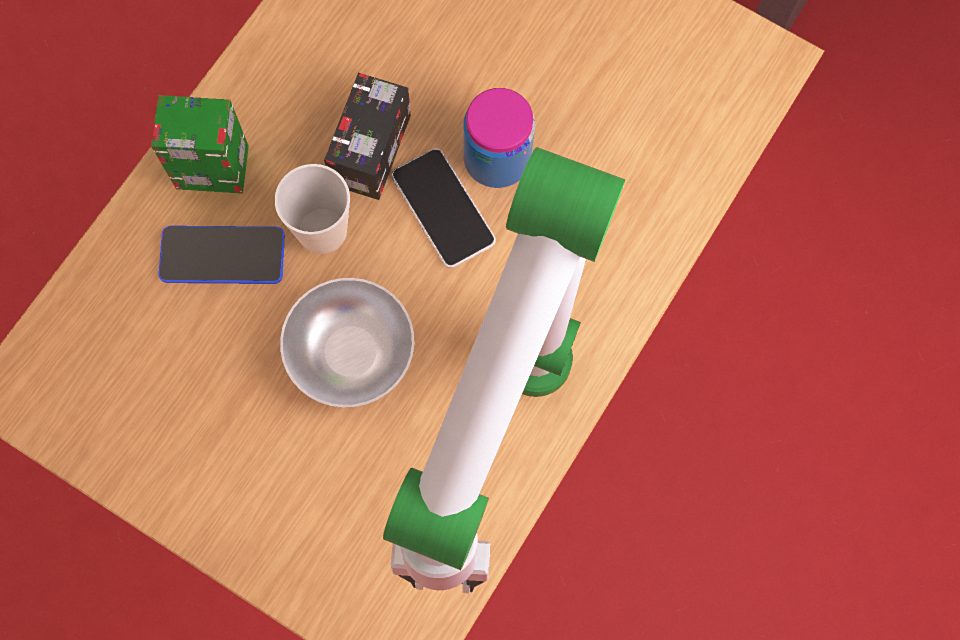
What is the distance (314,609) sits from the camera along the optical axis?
1452 mm

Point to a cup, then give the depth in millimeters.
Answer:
(314, 206), 1574 millimeters

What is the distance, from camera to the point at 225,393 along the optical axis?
1.520 m

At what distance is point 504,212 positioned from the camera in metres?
1.589

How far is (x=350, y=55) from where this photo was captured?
5.401 feet

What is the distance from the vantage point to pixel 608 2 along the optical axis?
1672 mm

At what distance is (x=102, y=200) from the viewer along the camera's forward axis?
255.8 centimetres

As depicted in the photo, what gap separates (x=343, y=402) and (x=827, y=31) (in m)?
1.657

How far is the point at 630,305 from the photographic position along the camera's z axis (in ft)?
5.109

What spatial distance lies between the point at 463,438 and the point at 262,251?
2.064 feet

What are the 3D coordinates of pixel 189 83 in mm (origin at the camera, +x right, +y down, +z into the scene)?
(-606, -494, 2632)

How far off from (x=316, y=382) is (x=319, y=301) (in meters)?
0.098

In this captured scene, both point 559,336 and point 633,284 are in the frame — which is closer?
point 559,336

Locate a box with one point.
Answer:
[369, 134]

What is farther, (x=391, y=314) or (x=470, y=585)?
(x=391, y=314)

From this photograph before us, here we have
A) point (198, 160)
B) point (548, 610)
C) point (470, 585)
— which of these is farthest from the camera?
point (548, 610)

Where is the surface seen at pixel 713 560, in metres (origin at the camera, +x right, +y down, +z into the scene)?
(0.440, 0.453, 2.375)

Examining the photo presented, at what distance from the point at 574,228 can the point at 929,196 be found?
1.876m

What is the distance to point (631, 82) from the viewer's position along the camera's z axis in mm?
1641
